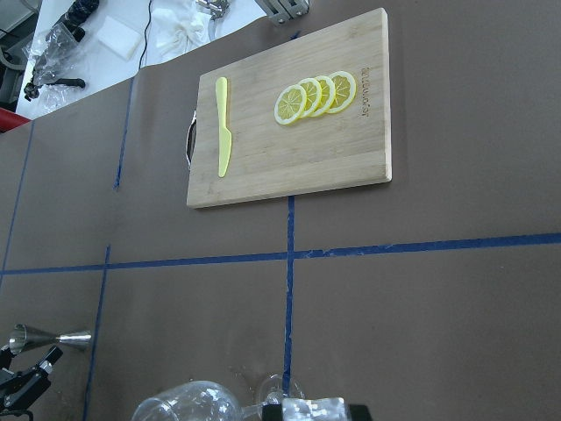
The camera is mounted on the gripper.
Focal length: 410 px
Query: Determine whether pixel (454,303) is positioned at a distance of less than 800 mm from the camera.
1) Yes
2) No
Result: 1) Yes
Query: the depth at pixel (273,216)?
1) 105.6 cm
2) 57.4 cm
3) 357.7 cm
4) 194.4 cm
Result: 2) 57.4 cm
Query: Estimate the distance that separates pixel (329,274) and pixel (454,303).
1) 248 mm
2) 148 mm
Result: 2) 148 mm
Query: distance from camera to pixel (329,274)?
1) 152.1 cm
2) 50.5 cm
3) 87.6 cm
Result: 2) 50.5 cm
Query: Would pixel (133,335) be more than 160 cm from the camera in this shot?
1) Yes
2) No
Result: 2) No
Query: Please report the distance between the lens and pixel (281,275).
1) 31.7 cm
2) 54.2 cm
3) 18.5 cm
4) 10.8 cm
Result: 2) 54.2 cm
